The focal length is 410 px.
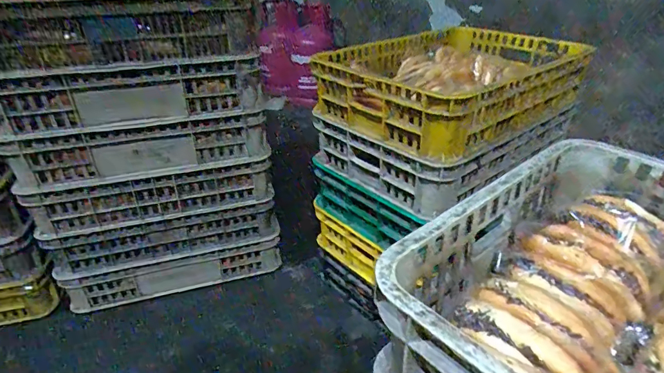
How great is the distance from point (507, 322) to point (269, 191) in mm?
922

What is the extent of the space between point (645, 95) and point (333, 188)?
34.16 inches

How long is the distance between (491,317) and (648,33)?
1.154 metres

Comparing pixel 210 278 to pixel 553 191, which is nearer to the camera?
pixel 553 191

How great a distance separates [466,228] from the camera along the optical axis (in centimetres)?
41.7

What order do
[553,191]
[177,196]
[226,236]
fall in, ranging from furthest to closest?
[226,236] → [177,196] → [553,191]

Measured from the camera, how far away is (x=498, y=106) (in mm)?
820

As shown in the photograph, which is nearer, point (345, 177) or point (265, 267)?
point (345, 177)

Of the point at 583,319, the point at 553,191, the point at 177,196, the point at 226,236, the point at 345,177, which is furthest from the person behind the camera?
the point at 226,236

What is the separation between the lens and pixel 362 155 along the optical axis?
0.974 metres

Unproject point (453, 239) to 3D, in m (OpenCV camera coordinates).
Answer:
(0.120, 0.052, 0.408)

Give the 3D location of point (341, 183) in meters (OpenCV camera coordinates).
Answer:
(0.024, -0.007, 1.058)

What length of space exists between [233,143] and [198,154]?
114 millimetres

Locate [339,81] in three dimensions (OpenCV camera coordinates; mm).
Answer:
(19, -267, 1053)

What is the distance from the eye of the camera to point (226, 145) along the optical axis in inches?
44.92

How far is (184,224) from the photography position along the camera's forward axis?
3.973 ft

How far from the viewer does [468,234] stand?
0.422 m

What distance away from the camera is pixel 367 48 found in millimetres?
1121

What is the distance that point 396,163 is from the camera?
2.828 feet

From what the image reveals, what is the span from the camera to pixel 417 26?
1.220 m

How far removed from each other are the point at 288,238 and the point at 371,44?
0.624 metres

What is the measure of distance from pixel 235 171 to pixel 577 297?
0.921 meters

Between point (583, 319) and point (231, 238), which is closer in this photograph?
point (583, 319)
